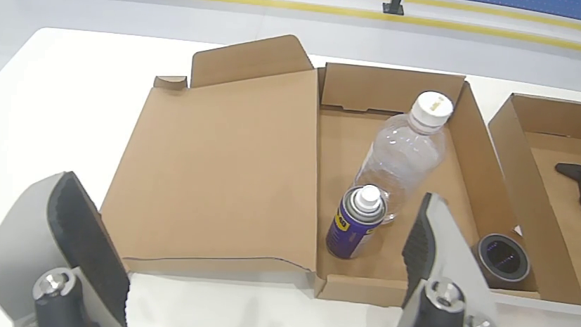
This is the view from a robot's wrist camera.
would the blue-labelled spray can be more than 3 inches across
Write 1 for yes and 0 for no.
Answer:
0
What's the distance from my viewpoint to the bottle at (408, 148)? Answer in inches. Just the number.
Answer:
12.4
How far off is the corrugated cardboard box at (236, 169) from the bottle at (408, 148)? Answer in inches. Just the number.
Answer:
7.8
